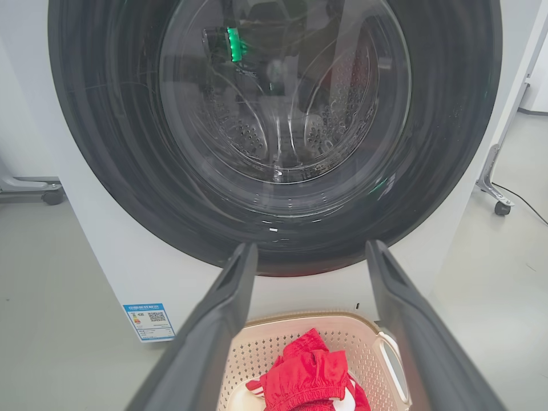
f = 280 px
- Estimate how far from the lens pixel column 291, row 262 is. Answer in centimeters. Round it. Just the number.
= 39
- What's the camera's distance to pixel column 155, row 251, in centimeters? Round it. Just the number.
= 42
- What distance is pixel column 209, row 239 from the camera at, in centimeters? Round it. Just the number.
= 38
